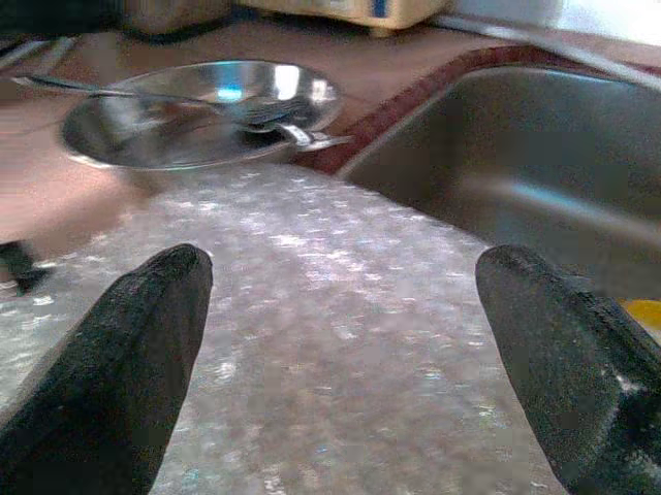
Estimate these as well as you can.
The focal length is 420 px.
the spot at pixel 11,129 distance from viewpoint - 317 mm.
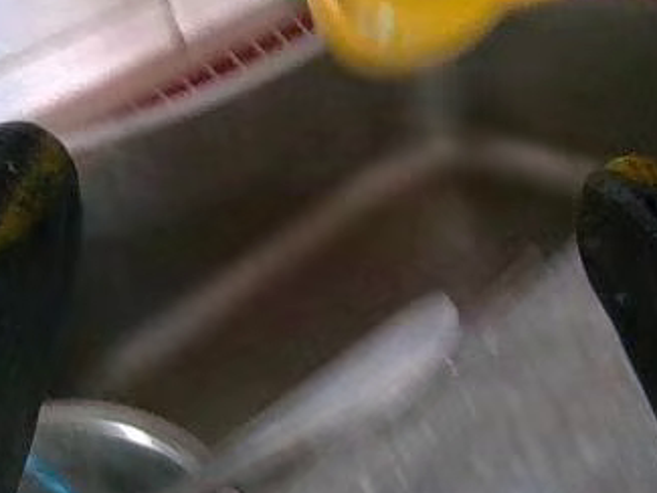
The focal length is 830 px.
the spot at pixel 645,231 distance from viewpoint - 88 mm.
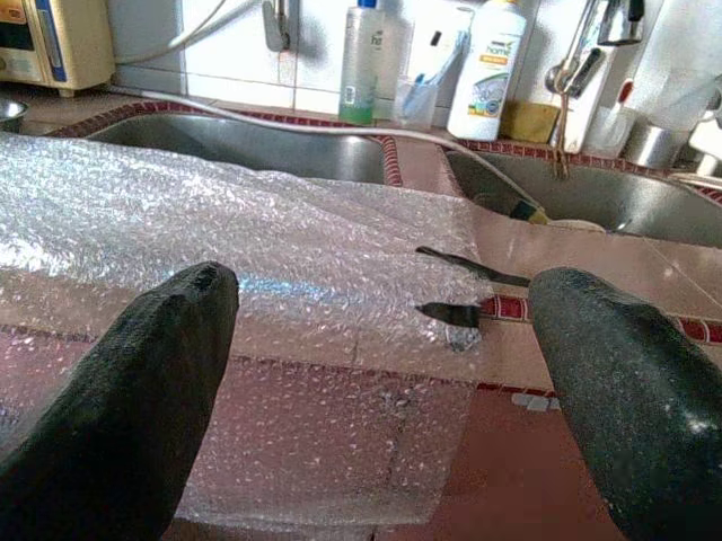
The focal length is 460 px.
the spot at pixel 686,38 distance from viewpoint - 732 mm.
